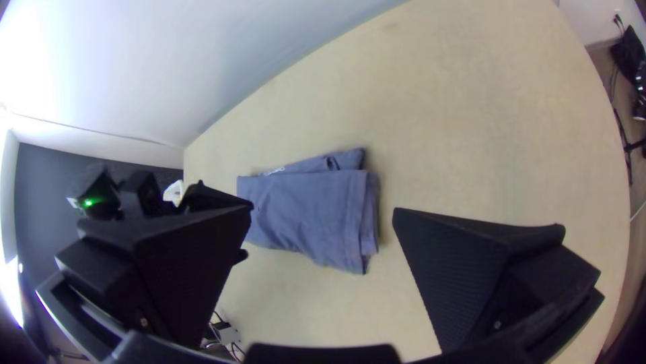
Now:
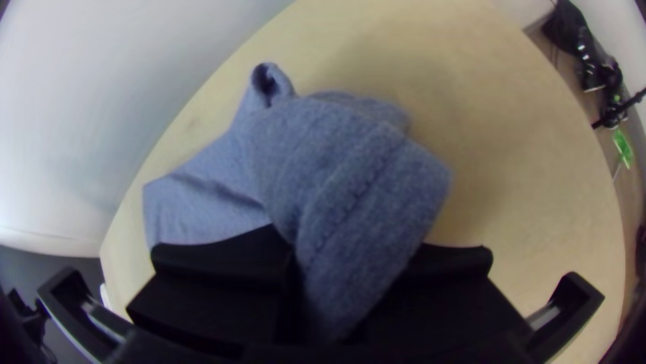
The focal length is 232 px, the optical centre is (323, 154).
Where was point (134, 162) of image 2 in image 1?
[274, 59]
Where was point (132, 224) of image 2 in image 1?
[286, 98]
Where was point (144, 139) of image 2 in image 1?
[296, 40]
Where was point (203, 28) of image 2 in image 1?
out of view
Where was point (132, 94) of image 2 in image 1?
out of view
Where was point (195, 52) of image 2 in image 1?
out of view
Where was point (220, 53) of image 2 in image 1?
out of view
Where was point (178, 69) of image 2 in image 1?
out of view
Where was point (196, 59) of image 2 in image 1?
out of view
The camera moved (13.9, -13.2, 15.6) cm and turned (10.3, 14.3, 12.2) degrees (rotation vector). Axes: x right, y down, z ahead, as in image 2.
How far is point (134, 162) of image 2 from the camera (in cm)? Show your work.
Same point in image 1: (274, 59)
Lens distortion: too large to triangulate
Estimated depth: about 44.4 cm
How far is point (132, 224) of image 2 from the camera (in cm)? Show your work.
Same point in image 1: (286, 98)
Lens distortion: too large to triangulate
Estimated depth: about 30.4 cm
